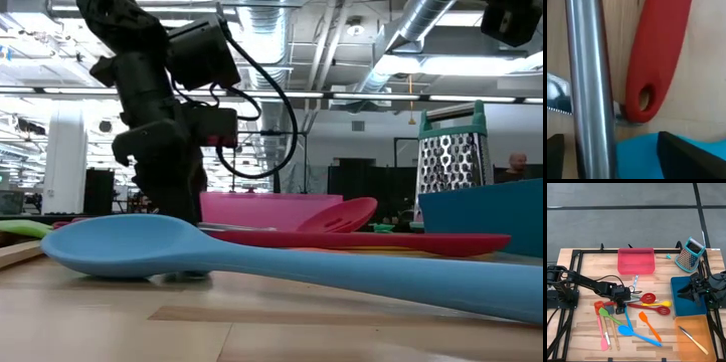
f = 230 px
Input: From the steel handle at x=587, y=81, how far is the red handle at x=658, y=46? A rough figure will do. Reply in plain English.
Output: Straight-line distance, the steel handle at x=587, y=81 to the red handle at x=658, y=46: 4 centimeters.
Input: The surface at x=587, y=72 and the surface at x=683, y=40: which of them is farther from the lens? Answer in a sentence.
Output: Comparing the surface at x=683, y=40 and the surface at x=587, y=72, the more distant object is the surface at x=683, y=40.
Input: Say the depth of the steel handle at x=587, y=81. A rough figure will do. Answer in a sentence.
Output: The steel handle at x=587, y=81 is at a depth of 9 centimeters.
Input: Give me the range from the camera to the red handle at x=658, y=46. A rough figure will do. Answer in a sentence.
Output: The red handle at x=658, y=46 sits 11 centimeters from the camera.
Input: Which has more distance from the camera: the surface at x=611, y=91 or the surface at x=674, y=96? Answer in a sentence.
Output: Out of the surface at x=674, y=96 and the surface at x=611, y=91, the one further from the camera is the surface at x=674, y=96.
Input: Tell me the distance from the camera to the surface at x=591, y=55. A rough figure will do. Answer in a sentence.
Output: The camera is separated from the surface at x=591, y=55 by 9 centimeters.
